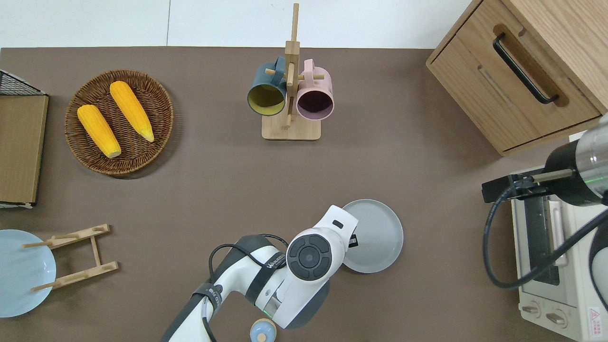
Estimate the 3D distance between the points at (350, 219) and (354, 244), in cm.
12.6
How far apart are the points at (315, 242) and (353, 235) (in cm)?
26.6
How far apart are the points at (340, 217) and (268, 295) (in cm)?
20.5
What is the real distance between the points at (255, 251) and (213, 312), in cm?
11.4
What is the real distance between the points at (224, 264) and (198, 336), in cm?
12.3
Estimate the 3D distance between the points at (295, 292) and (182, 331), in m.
0.166
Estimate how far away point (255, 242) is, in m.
0.570
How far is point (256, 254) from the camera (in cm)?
55.5
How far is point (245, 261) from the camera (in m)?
0.546
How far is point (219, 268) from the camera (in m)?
0.529
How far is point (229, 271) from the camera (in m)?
0.529
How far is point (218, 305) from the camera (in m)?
0.498
